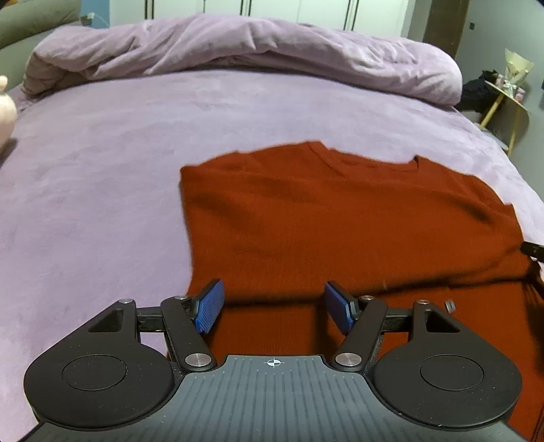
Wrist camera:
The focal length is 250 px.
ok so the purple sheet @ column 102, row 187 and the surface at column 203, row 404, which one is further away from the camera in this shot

the purple sheet @ column 102, row 187

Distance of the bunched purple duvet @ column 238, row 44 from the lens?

22.3 inches

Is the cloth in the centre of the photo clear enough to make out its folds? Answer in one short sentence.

Yes, it is lit well enough and clear enough to see its folds and edges.

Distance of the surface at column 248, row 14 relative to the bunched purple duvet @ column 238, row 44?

61.9 inches

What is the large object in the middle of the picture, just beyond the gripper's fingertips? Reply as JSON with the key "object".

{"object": "folded rust-red cloth item"}

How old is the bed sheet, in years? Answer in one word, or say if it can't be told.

Unknown

